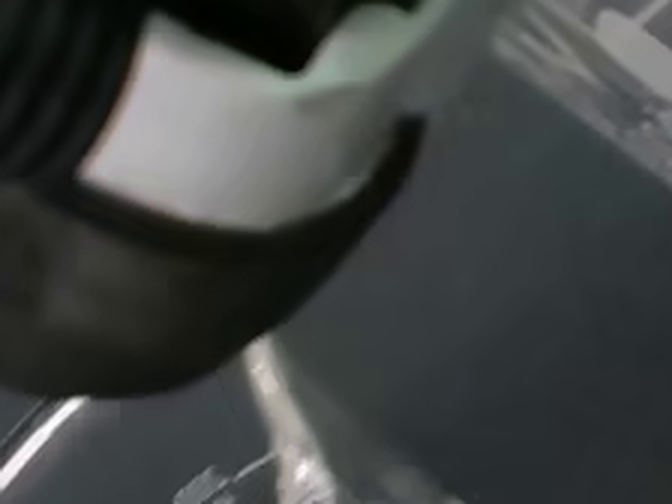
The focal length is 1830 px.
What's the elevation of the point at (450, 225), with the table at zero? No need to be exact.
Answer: 0 millimetres
